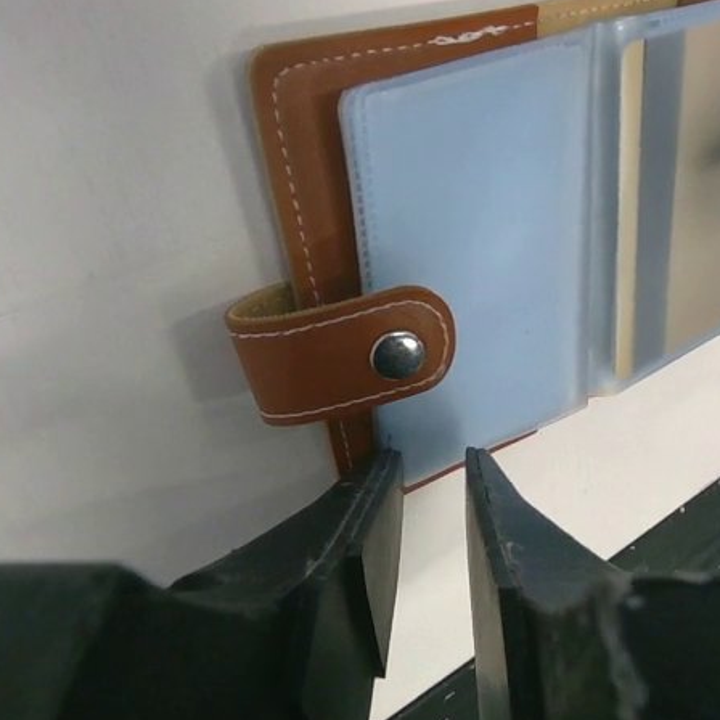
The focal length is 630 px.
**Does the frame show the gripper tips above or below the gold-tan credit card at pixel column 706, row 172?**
Below

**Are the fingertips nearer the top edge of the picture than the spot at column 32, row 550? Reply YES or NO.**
YES

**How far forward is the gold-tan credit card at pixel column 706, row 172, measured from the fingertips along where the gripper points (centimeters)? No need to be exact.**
About 7 centimeters

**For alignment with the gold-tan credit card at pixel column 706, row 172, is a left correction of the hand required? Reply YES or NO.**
NO

